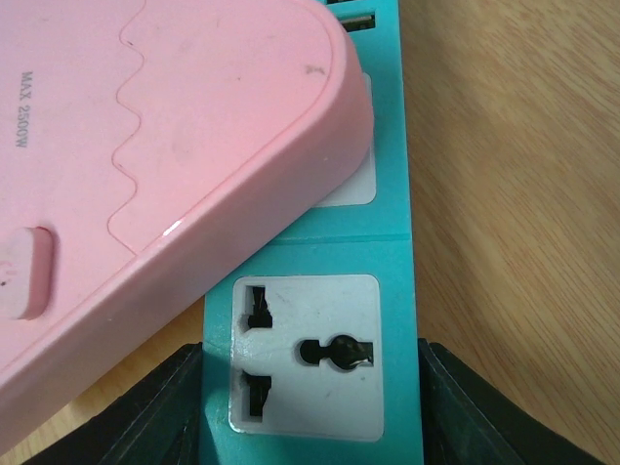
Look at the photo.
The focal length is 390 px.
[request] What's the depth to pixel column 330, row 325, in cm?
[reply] roughly 8.2 centimeters
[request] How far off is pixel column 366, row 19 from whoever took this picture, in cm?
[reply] roughly 9.6 centimeters
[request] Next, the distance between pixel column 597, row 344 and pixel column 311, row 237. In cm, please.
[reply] roughly 8.3 centimeters
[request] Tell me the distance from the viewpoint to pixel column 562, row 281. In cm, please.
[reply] roughly 10.7 centimeters
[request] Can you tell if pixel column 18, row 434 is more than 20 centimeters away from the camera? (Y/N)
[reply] N
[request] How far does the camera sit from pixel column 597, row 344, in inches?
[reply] roughly 4.0 inches
